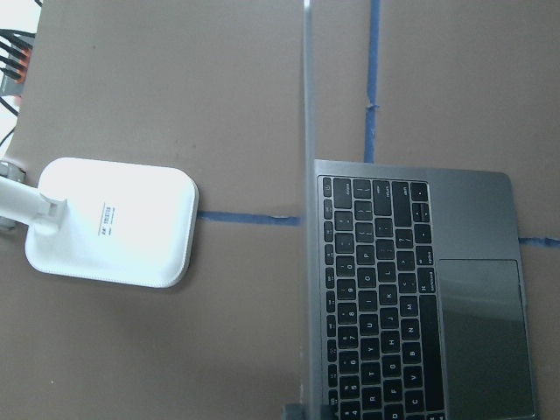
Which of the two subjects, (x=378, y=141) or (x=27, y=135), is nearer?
(x=378, y=141)

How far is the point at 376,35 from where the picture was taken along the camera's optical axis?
1.484 ft

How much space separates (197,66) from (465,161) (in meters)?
0.31

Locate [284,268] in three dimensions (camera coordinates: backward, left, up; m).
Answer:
(-0.406, -0.004, -0.056)

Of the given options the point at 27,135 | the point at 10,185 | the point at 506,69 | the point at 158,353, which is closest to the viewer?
the point at 10,185

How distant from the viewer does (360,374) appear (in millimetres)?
355

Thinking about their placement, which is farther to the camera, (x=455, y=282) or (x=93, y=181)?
(x=93, y=181)

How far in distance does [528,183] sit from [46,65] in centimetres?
55.5

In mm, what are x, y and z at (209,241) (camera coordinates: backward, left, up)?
(-420, 73, -31)

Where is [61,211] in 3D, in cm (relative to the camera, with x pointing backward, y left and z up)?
(-42.2, 22.7, 0.1)

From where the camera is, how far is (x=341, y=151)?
0.43 meters

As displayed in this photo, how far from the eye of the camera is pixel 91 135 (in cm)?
46.4

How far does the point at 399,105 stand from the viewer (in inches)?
17.01

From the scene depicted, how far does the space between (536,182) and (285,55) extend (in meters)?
0.29

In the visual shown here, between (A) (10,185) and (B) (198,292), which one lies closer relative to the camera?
(A) (10,185)

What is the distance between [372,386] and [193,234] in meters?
0.22

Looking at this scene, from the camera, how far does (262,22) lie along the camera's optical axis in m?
0.47

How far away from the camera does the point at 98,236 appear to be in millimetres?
419

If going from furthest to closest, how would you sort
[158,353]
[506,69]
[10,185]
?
[506,69] → [158,353] → [10,185]

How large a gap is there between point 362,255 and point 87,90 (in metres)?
0.37

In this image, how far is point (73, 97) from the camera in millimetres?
476

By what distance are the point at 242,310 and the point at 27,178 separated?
0.29m

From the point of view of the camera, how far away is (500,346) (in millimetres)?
369
